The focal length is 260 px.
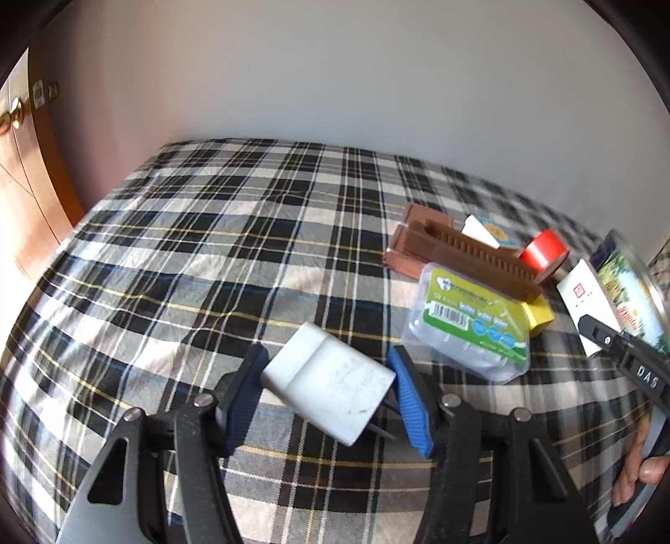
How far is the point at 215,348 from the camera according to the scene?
0.122m

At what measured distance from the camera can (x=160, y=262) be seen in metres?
0.156

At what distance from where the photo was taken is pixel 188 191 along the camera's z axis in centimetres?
21.7

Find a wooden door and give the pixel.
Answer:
(24, 188)

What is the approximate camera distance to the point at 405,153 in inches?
12.38

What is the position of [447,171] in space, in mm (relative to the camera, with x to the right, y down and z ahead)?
(167, -160, 303)

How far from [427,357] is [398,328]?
2.4 centimetres

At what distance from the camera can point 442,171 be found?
0.301 meters

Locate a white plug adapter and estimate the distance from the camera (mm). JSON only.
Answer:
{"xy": [331, 388], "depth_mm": 91}

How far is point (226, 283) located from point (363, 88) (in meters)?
0.291

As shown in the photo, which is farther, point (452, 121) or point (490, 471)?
point (452, 121)

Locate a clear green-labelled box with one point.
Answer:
(469, 326)

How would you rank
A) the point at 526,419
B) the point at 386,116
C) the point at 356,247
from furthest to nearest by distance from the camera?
1. the point at 386,116
2. the point at 356,247
3. the point at 526,419

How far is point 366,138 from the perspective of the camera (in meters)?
0.306

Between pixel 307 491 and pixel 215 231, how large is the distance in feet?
0.587

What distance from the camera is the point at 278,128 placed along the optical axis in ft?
0.999

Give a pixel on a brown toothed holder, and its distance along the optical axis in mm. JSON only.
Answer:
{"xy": [461, 251], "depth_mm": 138}

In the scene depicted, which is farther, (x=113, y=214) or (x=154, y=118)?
(x=154, y=118)

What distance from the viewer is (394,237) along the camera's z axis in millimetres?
165

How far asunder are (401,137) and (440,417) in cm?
34.3

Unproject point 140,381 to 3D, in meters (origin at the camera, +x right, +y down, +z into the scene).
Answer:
(-0.100, 0.051, 0.103)
